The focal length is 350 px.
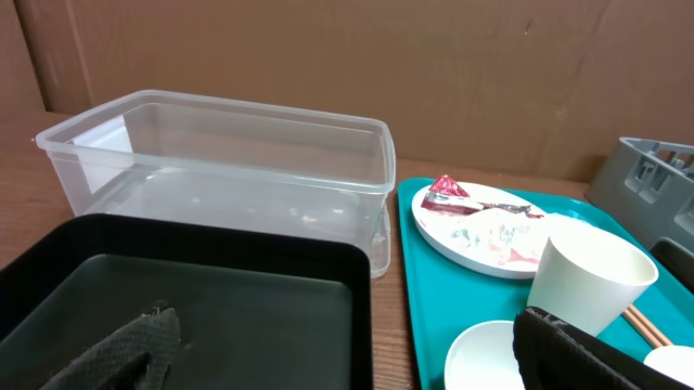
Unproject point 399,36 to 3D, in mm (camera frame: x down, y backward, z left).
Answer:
(-242, -531, -78)

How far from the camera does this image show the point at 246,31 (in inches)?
21.41

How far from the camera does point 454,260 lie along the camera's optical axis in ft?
1.238

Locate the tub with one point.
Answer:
[218, 163]

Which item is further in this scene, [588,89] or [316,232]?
[588,89]

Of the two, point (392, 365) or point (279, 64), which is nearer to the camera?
point (392, 365)

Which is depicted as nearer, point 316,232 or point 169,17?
point 316,232

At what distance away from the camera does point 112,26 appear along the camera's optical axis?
21.94 inches

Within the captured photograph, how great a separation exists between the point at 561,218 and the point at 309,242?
0.335 metres

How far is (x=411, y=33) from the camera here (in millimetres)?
527

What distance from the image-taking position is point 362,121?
1.461 ft

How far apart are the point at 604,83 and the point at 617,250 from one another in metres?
0.378

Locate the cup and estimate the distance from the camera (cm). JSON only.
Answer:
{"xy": [586, 283], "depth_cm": 26.3}

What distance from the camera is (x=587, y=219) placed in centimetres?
50.7

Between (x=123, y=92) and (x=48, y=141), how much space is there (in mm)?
369

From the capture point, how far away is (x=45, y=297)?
28.0cm

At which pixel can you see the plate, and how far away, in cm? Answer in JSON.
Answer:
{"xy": [449, 247], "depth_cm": 37.3}

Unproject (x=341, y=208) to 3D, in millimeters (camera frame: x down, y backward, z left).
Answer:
(11, -314, 6)

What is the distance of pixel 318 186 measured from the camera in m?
0.296

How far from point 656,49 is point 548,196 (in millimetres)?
273

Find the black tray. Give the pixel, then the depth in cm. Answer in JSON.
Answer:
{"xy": [185, 303], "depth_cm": 29.3}
